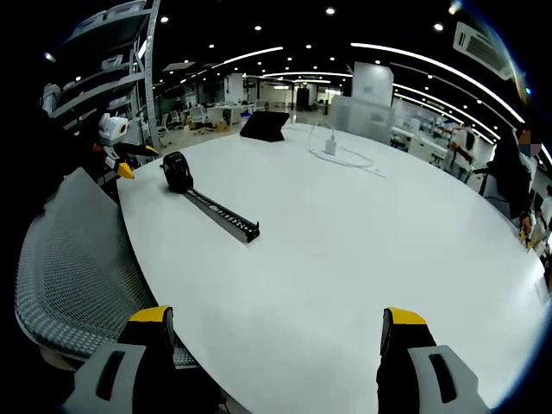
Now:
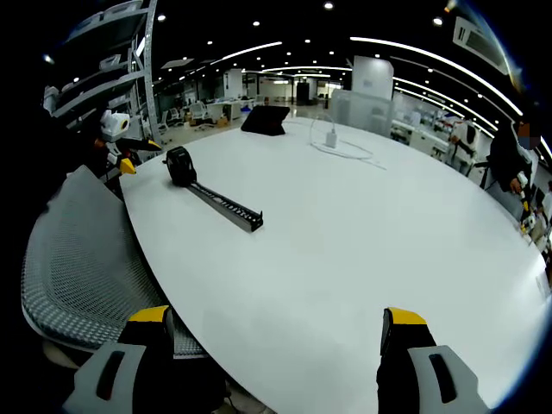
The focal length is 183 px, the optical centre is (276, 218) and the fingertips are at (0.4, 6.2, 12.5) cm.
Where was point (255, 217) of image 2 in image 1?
[252, 228]
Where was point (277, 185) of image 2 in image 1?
[274, 194]
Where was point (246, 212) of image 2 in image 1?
[242, 222]
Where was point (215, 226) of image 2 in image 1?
[210, 235]
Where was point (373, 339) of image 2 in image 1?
[372, 340]
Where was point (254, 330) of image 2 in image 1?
[250, 336]
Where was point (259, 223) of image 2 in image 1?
[255, 234]
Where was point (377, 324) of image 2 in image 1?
[376, 326]
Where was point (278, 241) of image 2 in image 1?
[274, 249]
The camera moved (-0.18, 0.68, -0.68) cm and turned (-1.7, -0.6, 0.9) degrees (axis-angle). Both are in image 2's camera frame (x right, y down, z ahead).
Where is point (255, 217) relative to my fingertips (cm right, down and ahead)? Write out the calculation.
Same point in image 1: (252, 228)
Lens distortion: small
With the camera's turn undone = (252, 228) rotated by (1.7, 0.6, -0.9) degrees = (254, 223)
Shift in y = 223 − 217 = 6 px, too small to triangulate
Depth by eye ≈ 27.1 cm
Right of the camera = (x − centre x) × depth / focal length = (255 − 276) × 27.1 / 183 = -3.1 cm
Down from the camera = (y − centre y) × depth / focal length = (217 − 218) × 27.1 / 183 = -0.1 cm
Offset = (right, down, depth) − fingertips = (-3.1, -0.1, 27.1) − (0.4, 6.2, 12.5) = (-3.5, -6.3, 14.6) cm
Between the fingers? no
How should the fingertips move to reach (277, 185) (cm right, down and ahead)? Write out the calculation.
Same point in image 1: (274, 194)
Lens distortion: small
With the camera's turn undone = (274, 194) rotated by (1.7, 0.6, -0.9) degrees = (275, 188)
Shift in y = 188 − 185 = 3 px, too small to triangulate
Depth by eye ≈ 36.2 cm
Right of the camera = (x − centre x) × depth / focal length = (277 − 276) × 36.2 / 183 = 0.2 cm
Down from the camera = (y − centre y) × depth / focal length = (185 − 218) × 36.2 / 183 = -6.5 cm
Offset = (right, down, depth) − fingertips = (0.2, -6.5, 36.2) − (0.4, 6.2, 12.5) = (-0.2, -12.7, 23.7) cm
Between the fingers? no
